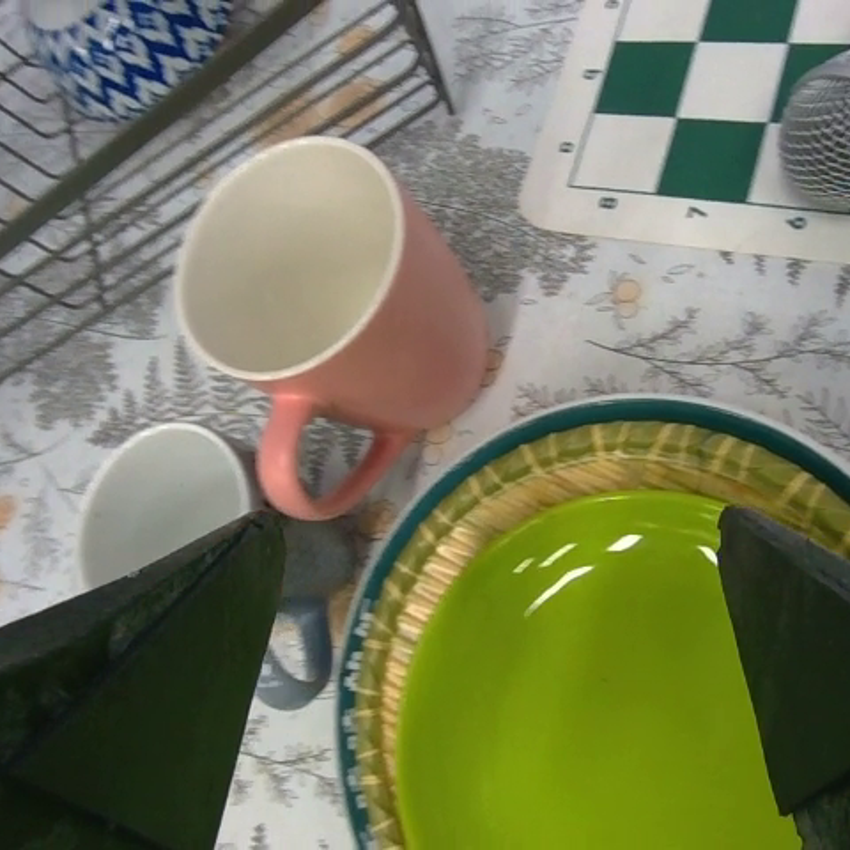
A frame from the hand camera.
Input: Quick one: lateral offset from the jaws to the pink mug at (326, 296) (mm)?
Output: left 67 mm
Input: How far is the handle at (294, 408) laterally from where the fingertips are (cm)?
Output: left 6.3 cm
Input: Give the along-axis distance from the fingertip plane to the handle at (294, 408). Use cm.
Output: 7.4 cm
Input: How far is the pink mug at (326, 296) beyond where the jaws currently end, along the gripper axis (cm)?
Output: 14.7 cm
